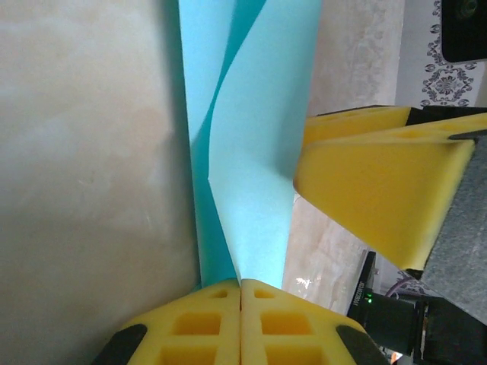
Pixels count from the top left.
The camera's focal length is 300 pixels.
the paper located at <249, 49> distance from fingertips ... 7.2 centimetres
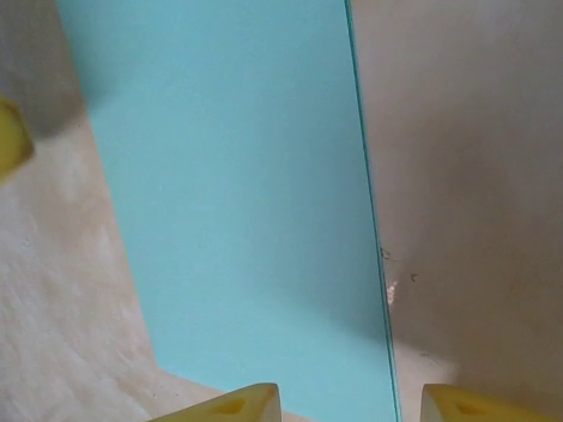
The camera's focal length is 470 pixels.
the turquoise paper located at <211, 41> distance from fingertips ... 8.5 centimetres
